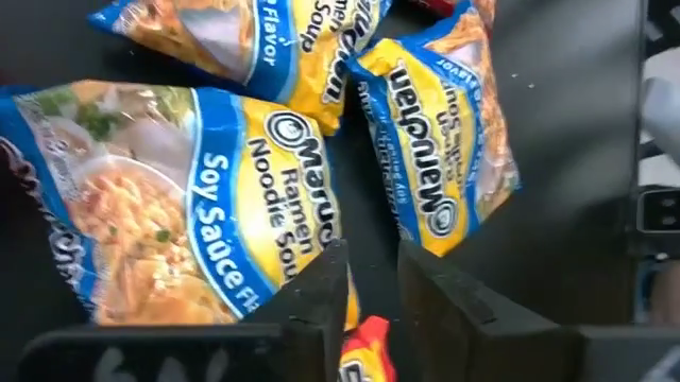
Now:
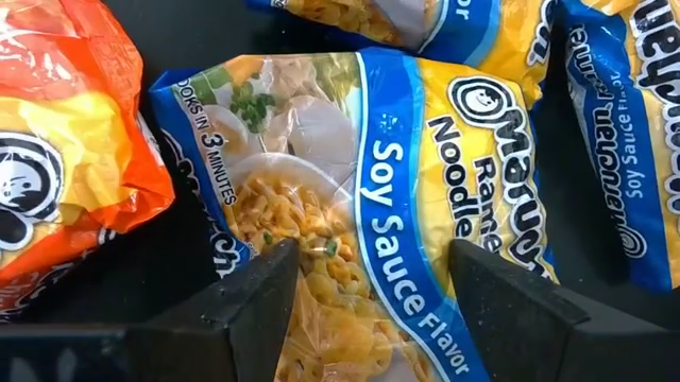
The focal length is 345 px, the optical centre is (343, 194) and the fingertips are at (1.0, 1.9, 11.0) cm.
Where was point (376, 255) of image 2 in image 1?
[201, 239]
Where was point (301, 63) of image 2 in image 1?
[143, 92]
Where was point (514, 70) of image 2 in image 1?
[313, 106]
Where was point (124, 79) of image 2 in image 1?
out of view
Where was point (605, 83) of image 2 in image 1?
[378, 121]
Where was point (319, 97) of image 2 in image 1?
[159, 119]
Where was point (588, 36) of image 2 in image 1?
[368, 87]
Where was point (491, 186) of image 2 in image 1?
[295, 189]
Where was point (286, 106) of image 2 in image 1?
[129, 124]
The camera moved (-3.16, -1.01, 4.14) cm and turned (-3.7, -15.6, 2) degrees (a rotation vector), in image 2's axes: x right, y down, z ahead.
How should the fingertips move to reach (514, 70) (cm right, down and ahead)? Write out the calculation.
Match in image 1: (313, 106)
Lens distortion: small
Corrected for the turn = (313, 106) rotated by (3.7, 15.6, -2) degrees = (405, 80)
Disparity in x = 405 − 514 = -109 px
Pixels from centre = 405 − 343 = 62 px
Depth = (focal length × move right − pixels from centre × move ahead) ÷ disparity = (345 × (-3.16) − 62 × 4.14) ÷ (-109) = (-1090.2 − 256.68) ÷ (-109) = -1346.88 ÷ (-109) = 12.4 cm
Right of the camera = (x − centre x) × depth ÷ focal length = (514 − 343) × 12.4 ÷ 345 = 6.1 cm
Down from the camera = (y − centre y) × depth ÷ focal length = (70 − 194) × 12.4 ÷ 345 = -4.5 cm
From the fingertips = (right, down, depth) − fingertips = (6.1, -4.5, 12.4) − (1.0, 1.9, 11.0) = (5.1, -6.4, 1.4) cm
Between the fingers? no
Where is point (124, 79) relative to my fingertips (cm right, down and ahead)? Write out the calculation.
Match in image 1: out of view, so can't triangulate
Depth ≈ 9.3 cm
Right of the camera = (x − centre x) × depth ÷ focal length = (124 − 343) × 9.3 ÷ 345 = -5.9 cm
Down from the camera = (y − centre y) × depth ÷ focal length = (79 − 194) × 9.3 ÷ 345 = -3.1 cm
From the fingertips = (right, down, depth) − fingertips = (-5.9, -3.1, 9.3) − (1.0, 1.9, 11.0) = (-6.9, -5.0, -1.7) cm
Between the fingers? no
